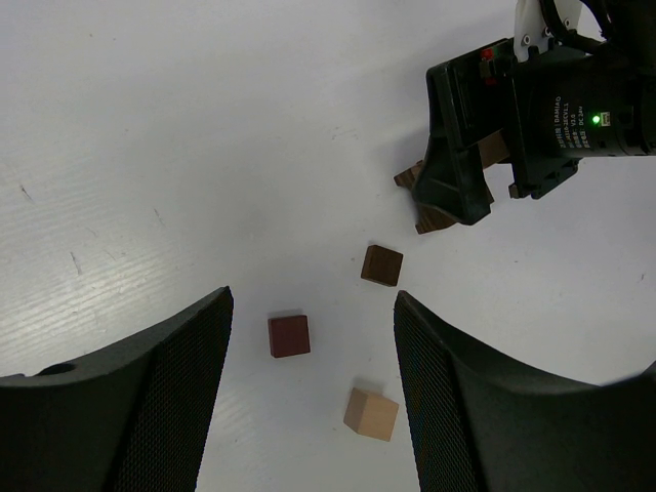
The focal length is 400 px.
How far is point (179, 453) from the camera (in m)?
0.10
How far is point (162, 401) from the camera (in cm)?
8.9
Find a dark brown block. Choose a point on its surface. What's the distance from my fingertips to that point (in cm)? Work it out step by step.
Where the fingertips would meet: at (310, 296), depth ≈ 14.9 cm
Dark brown block: at (288, 332), depth ≈ 31.1 cm
Ahead = object depth − fingertip depth = 31.1 − 14.9 = 16.2 cm
Right of the fingertips ≈ -2.4 cm
Down from the fingertips ≈ 4.7 cm
Distance = √(ahead² + right² + down²) = √(16.2² + (-2.4)² + 4.7²) = 17.0 cm
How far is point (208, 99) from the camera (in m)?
0.32
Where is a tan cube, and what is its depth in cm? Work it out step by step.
Position in the image: (370, 415)
Edges: (348, 408), (395, 421)
Size in pixels = √((395 − 348)² + (421 − 408)²) = 49 px
Physical size ≈ 3.9 cm
Depth = focal length × physical size ÷ size in pixels = 400 × 3.9 ÷ 49 = 31.8 cm
